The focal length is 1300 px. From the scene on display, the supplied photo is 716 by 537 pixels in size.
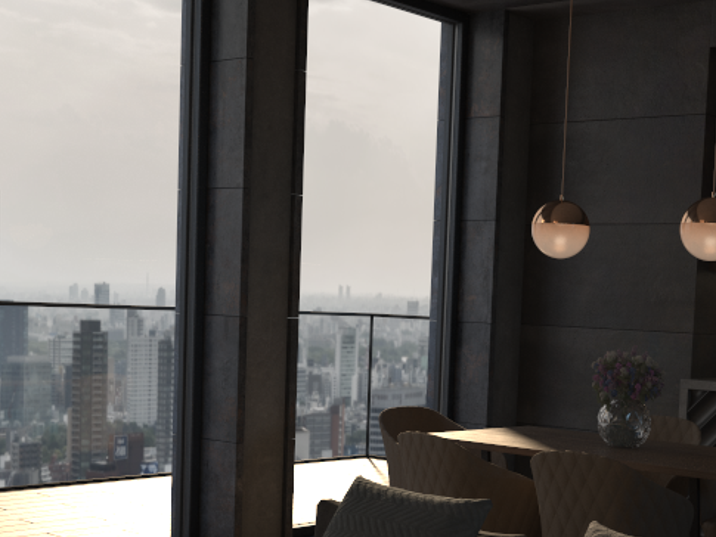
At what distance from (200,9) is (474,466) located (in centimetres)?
289

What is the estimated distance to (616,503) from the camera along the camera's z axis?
4.18 metres

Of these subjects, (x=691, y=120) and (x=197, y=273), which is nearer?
(x=197, y=273)

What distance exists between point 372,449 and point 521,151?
201cm

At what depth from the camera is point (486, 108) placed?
25.3ft

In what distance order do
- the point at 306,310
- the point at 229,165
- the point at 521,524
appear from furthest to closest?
the point at 306,310 → the point at 229,165 → the point at 521,524

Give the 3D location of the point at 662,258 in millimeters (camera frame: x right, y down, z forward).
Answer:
(1698, -61, 7221)

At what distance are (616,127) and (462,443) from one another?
2.98 metres

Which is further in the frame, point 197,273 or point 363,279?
point 363,279

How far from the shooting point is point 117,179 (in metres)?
6.13

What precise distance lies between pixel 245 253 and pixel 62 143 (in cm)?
94

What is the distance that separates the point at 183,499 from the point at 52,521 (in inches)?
28.6

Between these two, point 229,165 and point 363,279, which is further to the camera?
point 363,279

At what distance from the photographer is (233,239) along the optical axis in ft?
20.7

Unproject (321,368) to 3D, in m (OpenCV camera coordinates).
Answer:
(-0.20, 0.54, 7.05)

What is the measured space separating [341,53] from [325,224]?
35.8 inches

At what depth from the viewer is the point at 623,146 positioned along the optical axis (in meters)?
7.44

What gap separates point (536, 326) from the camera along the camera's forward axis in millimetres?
7802

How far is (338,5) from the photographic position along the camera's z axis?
7.13 metres

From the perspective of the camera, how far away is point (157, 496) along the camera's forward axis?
6284mm

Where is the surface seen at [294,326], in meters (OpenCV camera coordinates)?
(-0.31, 0.29, 6.51)

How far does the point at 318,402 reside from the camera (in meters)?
7.04

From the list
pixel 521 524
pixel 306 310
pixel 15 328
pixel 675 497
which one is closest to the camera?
pixel 675 497
